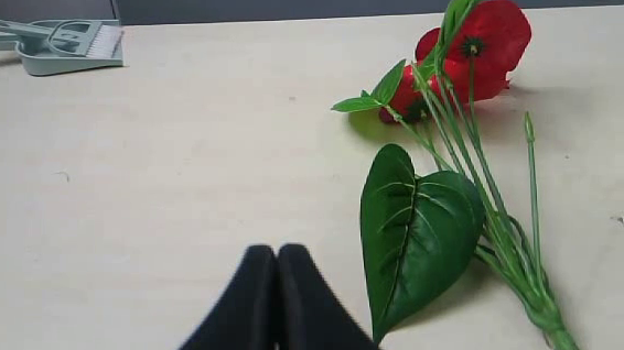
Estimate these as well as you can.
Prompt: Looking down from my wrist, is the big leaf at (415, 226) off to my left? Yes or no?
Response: No

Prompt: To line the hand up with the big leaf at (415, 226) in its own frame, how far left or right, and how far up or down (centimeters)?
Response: 8.2 centimeters right; 8.4 centimeters down

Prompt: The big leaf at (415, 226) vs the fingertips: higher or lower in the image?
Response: Higher

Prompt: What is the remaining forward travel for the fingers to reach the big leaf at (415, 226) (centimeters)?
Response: 17.6 centimeters

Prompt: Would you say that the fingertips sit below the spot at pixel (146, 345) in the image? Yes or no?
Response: No

